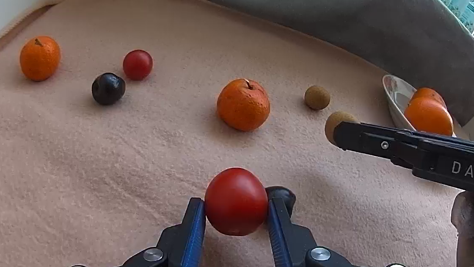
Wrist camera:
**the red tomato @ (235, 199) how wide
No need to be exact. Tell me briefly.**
3cm wide.

